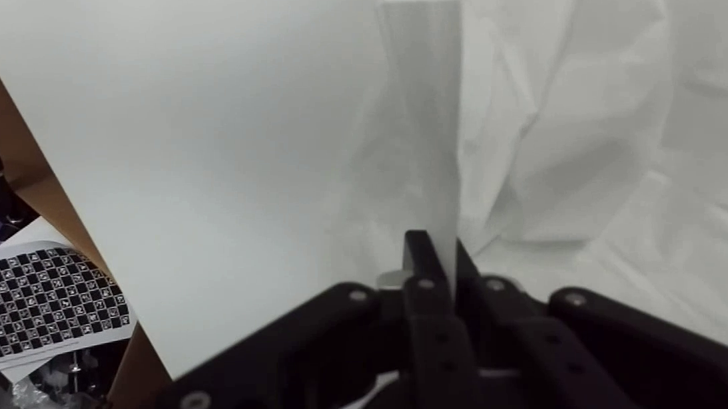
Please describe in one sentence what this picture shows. A robotic gripper is pinching a fold of thin, crumpled white material, with a smooth pale surface beside it and a sheet bearing a checkered pattern at the left edge.
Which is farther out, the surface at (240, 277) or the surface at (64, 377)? the surface at (64, 377)
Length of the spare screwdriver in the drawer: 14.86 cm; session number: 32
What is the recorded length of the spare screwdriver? 14.86 cm
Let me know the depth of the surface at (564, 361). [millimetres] 92mm
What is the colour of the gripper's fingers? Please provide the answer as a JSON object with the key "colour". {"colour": "black"}
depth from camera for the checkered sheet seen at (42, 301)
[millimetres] 828mm
